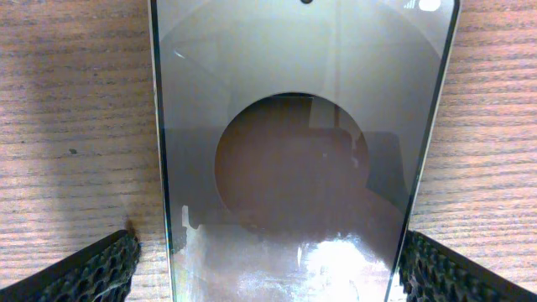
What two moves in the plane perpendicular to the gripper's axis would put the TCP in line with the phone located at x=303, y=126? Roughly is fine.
right 0.01 m, up 0.04 m
